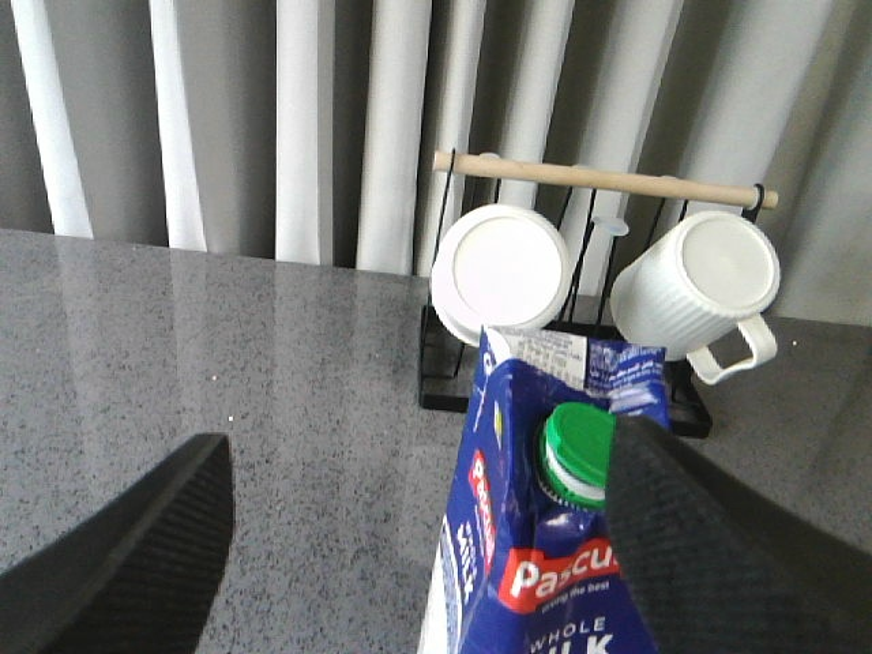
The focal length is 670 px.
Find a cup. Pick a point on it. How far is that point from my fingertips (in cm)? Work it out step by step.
Where the fingertips would meet: at (434, 490), depth ~ 11.6 cm
Cup: at (703, 282), depth ~ 42.6 cm
Ahead = object depth - fingertip depth = 42.6 - 11.6 = 31.0 cm
Right of the fingertips ~ 16.9 cm
Down from the fingertips ~ -4.4 cm
Straight-line distance = sqrt(ahead**2 + right**2 + down**2) = sqrt(31.0**2 + 16.9**2 + (-4.4)**2) = 35.6 cm
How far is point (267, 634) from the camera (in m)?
0.340
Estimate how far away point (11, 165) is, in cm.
68.6
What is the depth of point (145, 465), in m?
0.427
